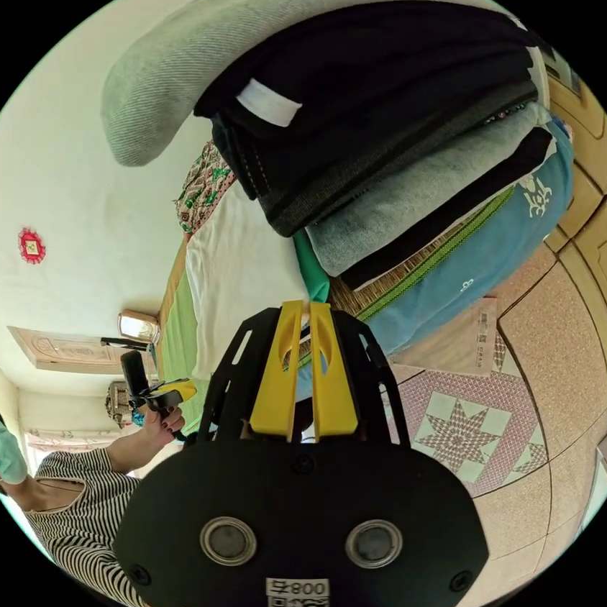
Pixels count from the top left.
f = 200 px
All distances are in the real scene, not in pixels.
Length of the straight line joining pixel (185, 363) and pixel (155, 308)? A rough figure will do.

84cm

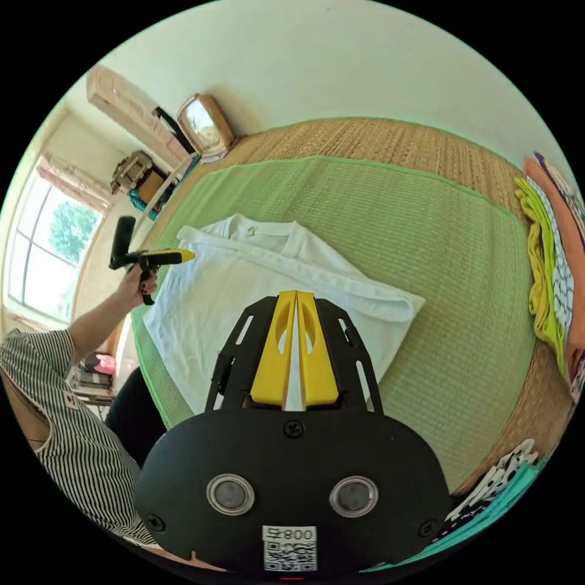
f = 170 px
Length of the straight line joining pixel (163, 219) and pixel (269, 147)? A rough figure will do.

75cm

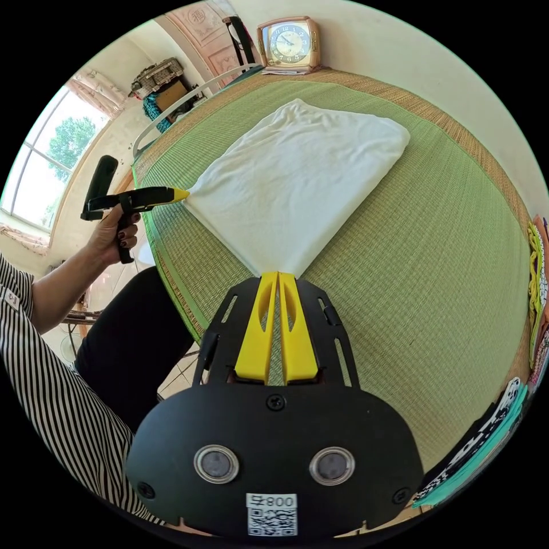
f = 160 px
Length of the straight line joining pixel (392, 205) and pixel (335, 201)? A rough figure will do.

9cm

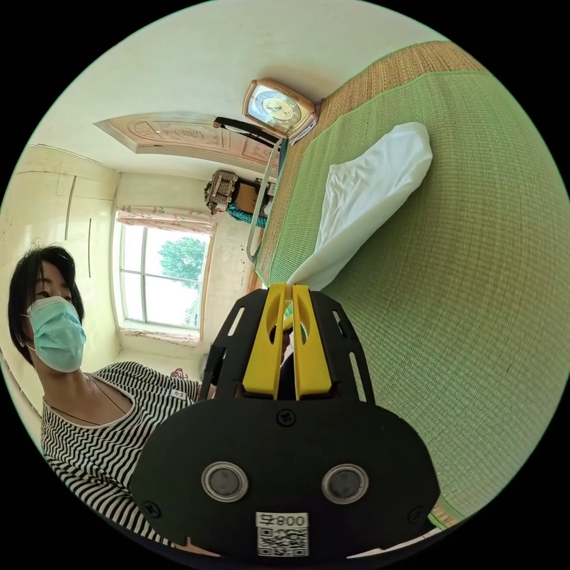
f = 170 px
Length of the straight line joining pixel (165, 249) and pixel (376, 181)? A rough figure will do.

374cm

